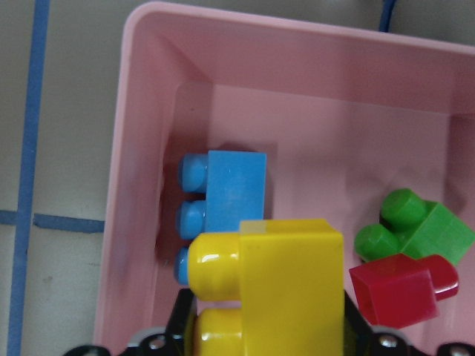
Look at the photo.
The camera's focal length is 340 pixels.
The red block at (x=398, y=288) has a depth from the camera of 203 mm.
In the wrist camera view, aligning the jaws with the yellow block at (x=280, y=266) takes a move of 3 mm to the right and 29 mm up.
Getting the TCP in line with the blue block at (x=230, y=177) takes 19 mm to the left and 51 mm up.
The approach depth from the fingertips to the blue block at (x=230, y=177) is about 74 mm.
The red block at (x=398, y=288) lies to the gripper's right.
